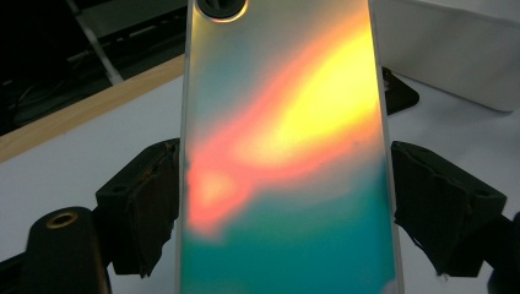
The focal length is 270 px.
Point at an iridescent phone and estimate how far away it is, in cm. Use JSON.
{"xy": [286, 212], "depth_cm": 8.3}
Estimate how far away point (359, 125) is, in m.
0.085
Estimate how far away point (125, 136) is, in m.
0.324
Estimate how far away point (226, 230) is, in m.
0.082
